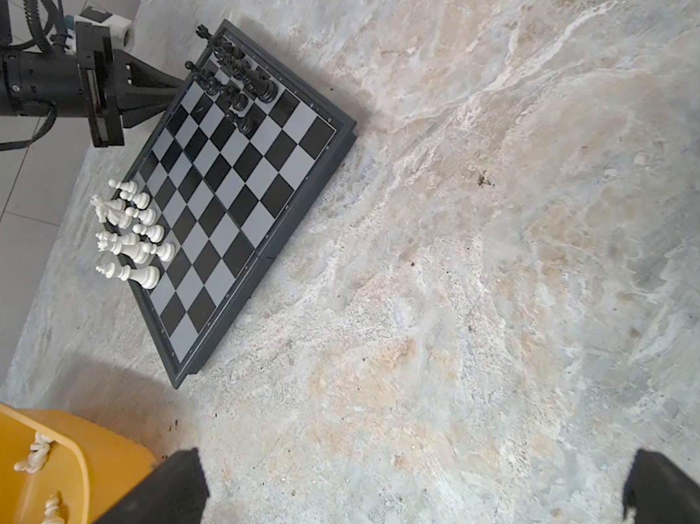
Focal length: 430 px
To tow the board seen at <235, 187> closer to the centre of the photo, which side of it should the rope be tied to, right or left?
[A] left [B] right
B
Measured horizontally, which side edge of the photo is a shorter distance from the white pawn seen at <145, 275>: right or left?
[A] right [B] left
B
